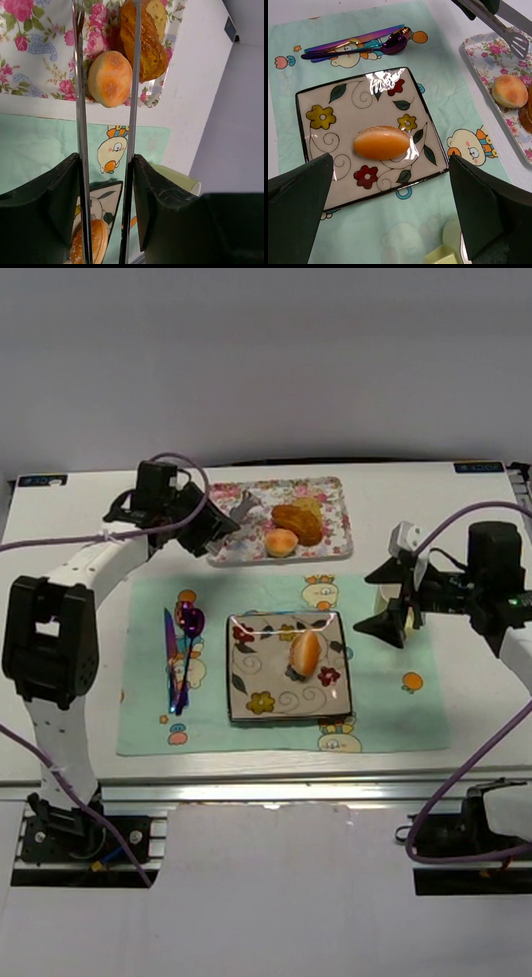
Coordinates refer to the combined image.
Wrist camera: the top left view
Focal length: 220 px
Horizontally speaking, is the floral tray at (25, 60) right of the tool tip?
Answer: No.
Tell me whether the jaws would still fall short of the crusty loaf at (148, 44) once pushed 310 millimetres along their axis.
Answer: No.
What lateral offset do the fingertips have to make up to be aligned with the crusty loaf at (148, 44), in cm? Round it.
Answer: Right 4 centimetres.
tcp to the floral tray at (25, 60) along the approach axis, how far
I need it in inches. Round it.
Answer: 4 inches.
